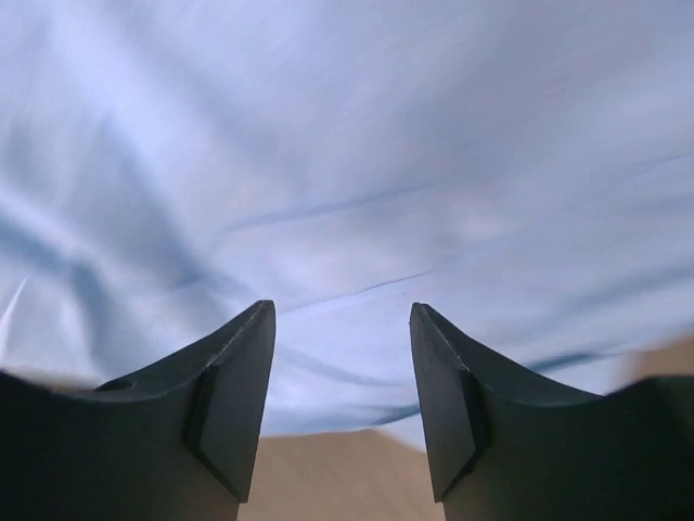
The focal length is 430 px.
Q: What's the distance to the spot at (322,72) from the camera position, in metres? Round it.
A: ~0.21 m
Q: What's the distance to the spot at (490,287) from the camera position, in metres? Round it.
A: ~0.25 m
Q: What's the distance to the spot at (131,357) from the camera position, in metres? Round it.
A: ~0.30 m
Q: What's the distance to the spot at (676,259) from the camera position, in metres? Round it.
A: ~0.24 m
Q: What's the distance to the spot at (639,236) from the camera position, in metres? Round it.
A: ~0.23 m
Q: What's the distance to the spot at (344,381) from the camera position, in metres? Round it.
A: ~0.29 m
